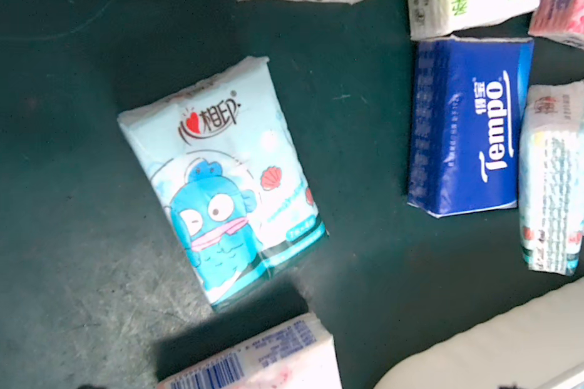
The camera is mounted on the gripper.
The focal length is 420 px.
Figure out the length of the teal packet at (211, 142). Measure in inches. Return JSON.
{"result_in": 2.7}
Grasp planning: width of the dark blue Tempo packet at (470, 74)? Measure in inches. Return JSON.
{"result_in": 1.9}
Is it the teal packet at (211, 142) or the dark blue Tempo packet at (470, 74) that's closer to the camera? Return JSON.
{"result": "teal packet"}
